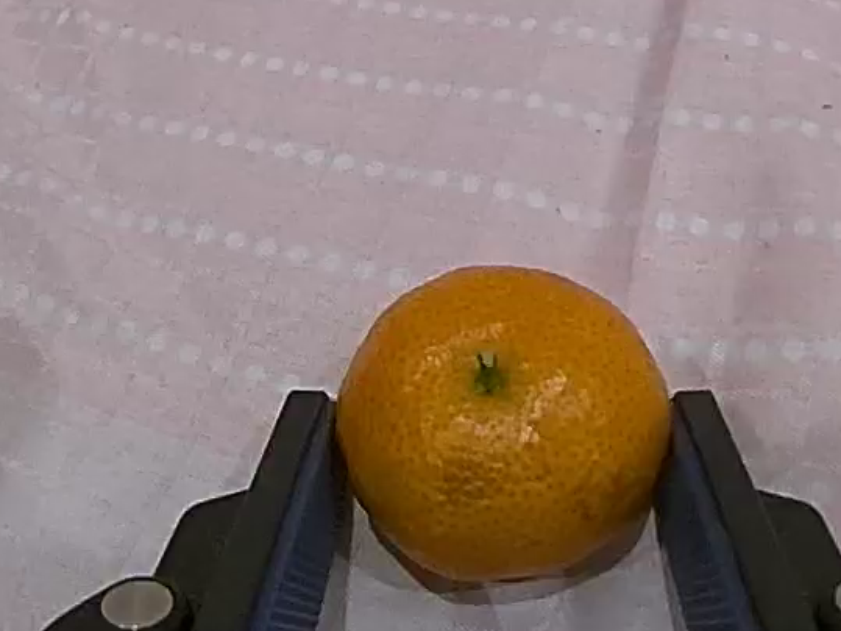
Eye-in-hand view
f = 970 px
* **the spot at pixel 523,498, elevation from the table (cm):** 2.2
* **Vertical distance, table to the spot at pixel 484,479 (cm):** 2.4
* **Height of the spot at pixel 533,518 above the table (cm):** 2.1
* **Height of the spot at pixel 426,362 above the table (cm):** 2.6
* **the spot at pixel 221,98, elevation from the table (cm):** 0.0
